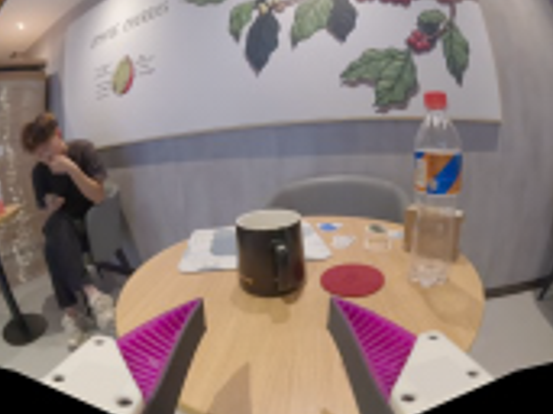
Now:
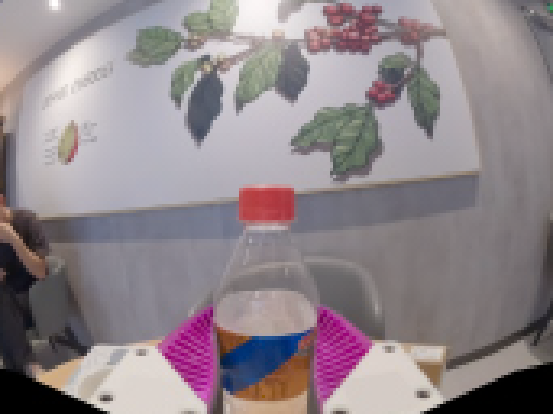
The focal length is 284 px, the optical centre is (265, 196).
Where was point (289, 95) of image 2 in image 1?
[339, 36]
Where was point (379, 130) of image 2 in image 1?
[416, 73]
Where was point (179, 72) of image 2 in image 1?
[237, 11]
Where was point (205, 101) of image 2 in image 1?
[262, 37]
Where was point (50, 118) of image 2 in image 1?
[100, 55]
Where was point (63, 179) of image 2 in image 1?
[117, 110]
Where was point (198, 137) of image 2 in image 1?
[257, 67]
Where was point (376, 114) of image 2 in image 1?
[414, 59]
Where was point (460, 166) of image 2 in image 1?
[484, 114]
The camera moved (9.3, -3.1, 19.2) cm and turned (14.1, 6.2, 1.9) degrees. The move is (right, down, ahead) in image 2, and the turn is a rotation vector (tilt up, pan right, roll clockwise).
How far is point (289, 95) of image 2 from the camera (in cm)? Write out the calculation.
In image 1: (339, 36)
Lens distortion: too large to triangulate
Depth ≈ 116.3 cm
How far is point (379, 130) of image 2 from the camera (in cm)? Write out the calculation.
In image 1: (416, 73)
Lens distortion: too large to triangulate
Depth ≈ 109.7 cm
